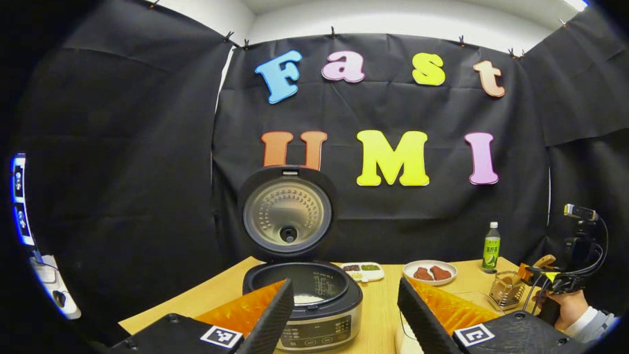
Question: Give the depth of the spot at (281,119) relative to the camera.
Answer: 108 centimetres

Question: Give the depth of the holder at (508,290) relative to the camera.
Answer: 30 centimetres

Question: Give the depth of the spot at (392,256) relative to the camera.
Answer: 94 centimetres

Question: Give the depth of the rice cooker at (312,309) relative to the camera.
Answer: 29 centimetres

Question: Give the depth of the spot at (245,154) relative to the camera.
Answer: 106 centimetres

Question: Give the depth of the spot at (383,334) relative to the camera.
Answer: 35 centimetres

